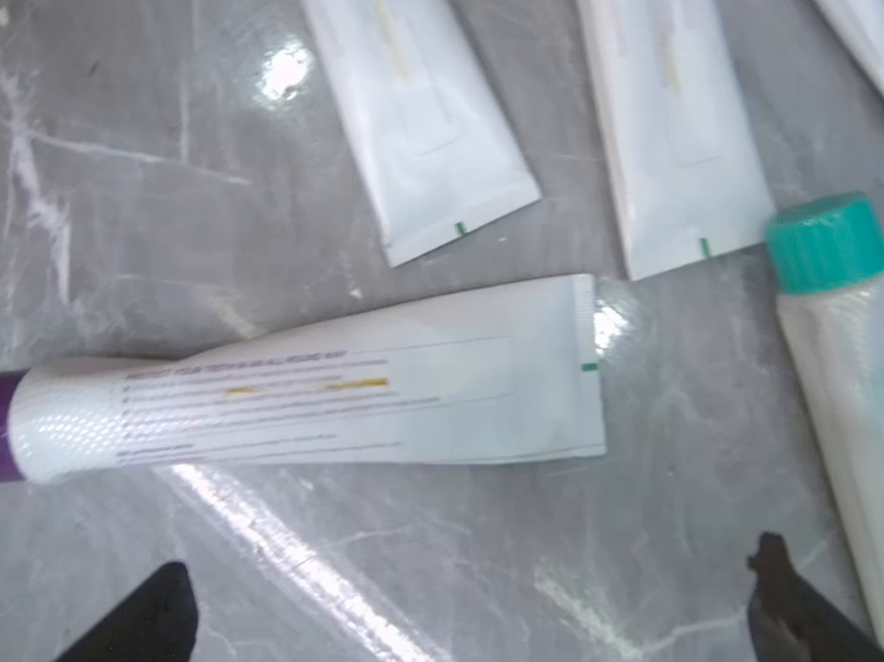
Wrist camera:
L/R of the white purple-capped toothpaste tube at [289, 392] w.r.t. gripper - Left
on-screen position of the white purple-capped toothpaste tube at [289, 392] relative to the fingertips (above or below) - Above
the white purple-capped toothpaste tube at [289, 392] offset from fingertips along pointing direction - 6.8 cm
